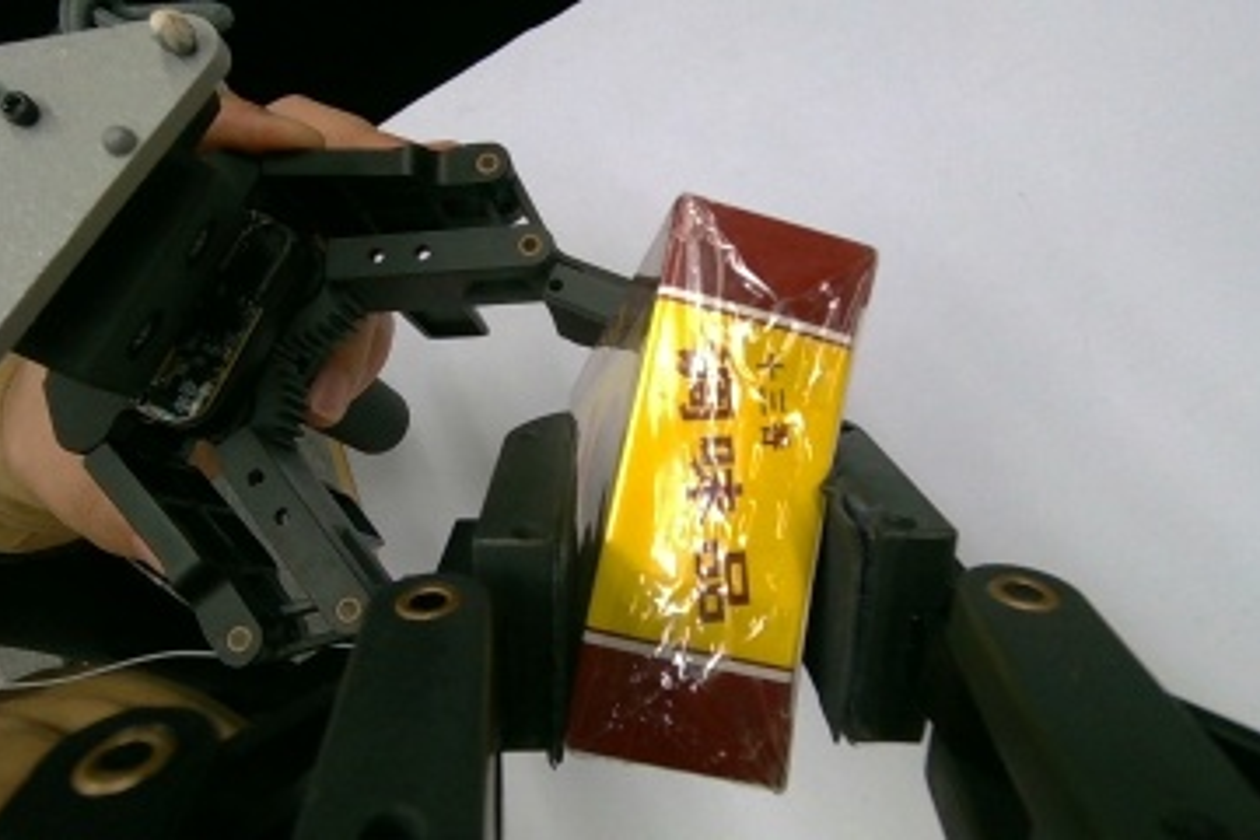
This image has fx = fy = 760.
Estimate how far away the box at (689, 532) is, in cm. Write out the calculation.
Actual span: about 6.1 cm
Endpoints: (650, 760), (746, 212)
Apparent span = sqrt((746 - 650)^2 + (760 - 212)^2) = 556 px
Distance = focal length * actual span / apparent span = 760 * 6.1 / 556 = 8.3 cm
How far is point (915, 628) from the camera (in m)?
0.075
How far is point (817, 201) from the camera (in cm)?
31.4
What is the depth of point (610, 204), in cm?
34.9
